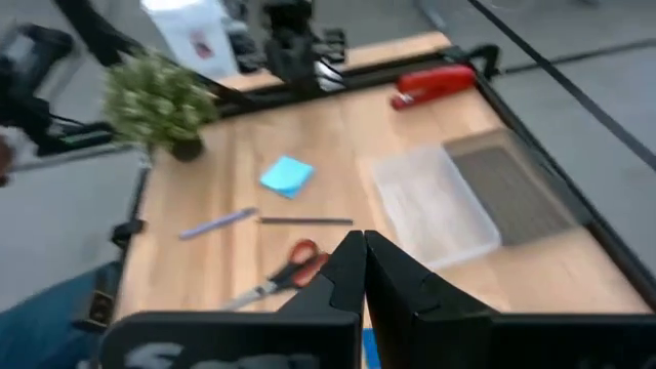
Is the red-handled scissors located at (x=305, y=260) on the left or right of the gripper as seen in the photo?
Should be left.
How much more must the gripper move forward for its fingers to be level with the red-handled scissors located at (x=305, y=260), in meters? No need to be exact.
0.34 meters more.
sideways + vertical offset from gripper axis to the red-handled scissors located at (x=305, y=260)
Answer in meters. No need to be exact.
You'd move 0.05 meters left and 0.23 meters down.
